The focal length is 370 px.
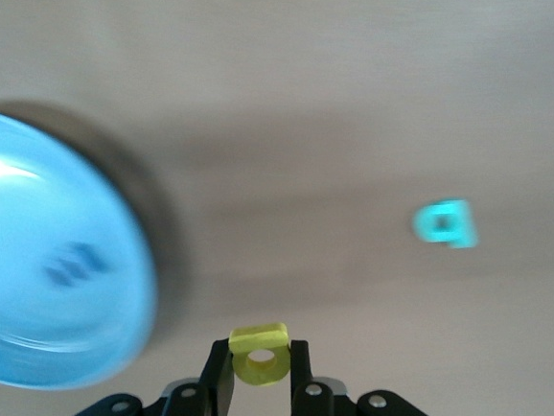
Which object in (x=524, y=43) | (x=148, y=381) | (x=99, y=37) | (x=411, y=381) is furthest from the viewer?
(x=148, y=381)

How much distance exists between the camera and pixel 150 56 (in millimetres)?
207

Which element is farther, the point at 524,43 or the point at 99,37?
the point at 99,37

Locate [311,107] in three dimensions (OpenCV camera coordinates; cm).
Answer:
(1.9, -5.5, 20.6)

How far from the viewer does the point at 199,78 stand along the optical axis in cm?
20.8

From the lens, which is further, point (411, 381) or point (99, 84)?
point (411, 381)

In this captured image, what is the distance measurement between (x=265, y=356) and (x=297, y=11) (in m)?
0.17

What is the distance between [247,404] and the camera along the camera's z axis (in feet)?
0.94

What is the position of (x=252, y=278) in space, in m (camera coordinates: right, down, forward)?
(-0.016, 0.047, 0.246)

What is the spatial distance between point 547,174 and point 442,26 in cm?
10.1

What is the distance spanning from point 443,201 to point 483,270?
5.5 centimetres

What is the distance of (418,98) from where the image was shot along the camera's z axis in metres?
0.20

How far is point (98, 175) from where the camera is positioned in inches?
8.28

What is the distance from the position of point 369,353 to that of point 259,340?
0.14 meters

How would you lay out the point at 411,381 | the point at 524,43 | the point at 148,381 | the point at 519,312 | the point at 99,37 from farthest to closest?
the point at 148,381 → the point at 411,381 → the point at 519,312 → the point at 99,37 → the point at 524,43

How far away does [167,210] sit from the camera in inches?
9.29

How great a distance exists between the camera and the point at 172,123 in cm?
21.8

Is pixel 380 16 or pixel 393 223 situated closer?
pixel 380 16

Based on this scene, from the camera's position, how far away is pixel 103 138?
0.23 metres

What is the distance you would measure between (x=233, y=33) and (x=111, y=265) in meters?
0.16

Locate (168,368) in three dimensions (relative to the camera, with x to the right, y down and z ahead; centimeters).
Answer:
(-8.4, 12.3, 28.2)

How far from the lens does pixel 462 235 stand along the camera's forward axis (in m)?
0.21

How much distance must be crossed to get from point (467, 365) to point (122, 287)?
0.801 feet
